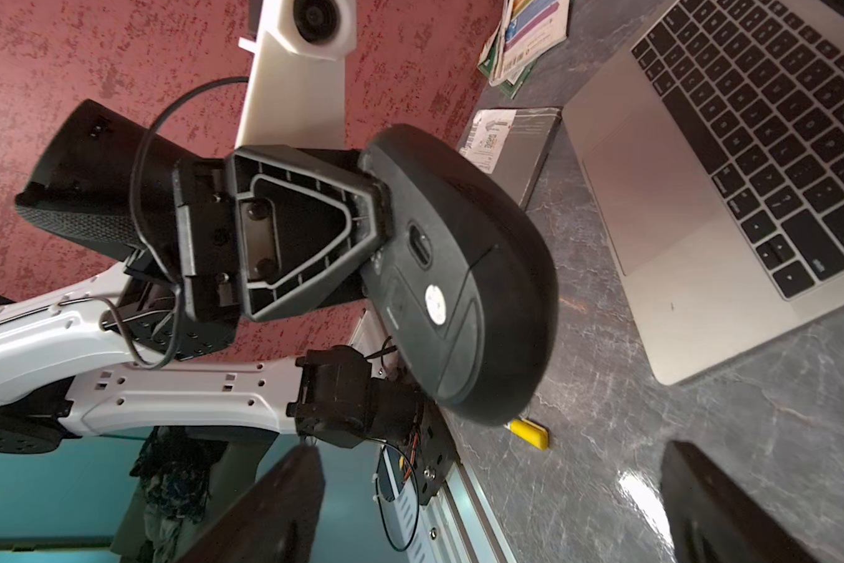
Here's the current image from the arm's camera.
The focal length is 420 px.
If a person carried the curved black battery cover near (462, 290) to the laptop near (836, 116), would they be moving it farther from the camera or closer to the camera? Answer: farther
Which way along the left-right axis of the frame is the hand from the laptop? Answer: left
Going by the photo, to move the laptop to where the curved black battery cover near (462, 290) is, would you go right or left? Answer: left
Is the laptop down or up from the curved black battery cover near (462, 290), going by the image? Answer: up
